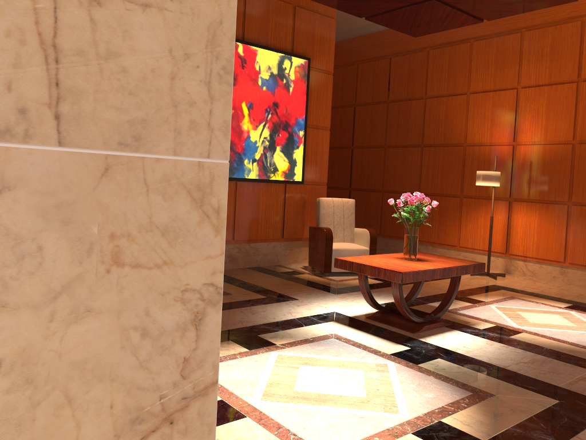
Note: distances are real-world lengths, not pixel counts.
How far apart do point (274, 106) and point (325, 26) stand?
5.06 feet

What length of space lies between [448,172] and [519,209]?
1295mm

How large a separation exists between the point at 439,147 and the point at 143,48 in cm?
795

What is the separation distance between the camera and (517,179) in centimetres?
722

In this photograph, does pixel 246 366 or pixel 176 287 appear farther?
pixel 246 366

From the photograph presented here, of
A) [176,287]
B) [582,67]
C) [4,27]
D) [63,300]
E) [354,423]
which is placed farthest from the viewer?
[582,67]

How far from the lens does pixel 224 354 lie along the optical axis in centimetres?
335

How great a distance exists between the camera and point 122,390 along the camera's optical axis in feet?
2.43

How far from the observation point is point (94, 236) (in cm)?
70

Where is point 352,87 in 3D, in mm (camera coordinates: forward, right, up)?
(9748, 1150, 2146)

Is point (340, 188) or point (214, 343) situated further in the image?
point (340, 188)

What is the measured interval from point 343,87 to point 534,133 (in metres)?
3.95

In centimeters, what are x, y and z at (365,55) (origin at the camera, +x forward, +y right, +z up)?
(955, 136, 272)

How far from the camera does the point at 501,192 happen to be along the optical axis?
740 centimetres

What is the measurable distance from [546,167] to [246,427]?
19.7 ft

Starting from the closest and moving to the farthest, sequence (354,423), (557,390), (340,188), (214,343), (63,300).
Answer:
1. (63,300)
2. (214,343)
3. (354,423)
4. (557,390)
5. (340,188)

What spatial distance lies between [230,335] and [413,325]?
59.9 inches

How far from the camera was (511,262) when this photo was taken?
288 inches

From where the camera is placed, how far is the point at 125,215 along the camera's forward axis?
0.73 metres

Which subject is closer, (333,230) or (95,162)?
(95,162)

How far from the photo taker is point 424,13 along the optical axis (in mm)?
6156

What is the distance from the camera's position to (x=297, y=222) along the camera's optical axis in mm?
7106

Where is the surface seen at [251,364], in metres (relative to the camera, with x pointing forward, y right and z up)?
(3.20, -0.26, -1.04)
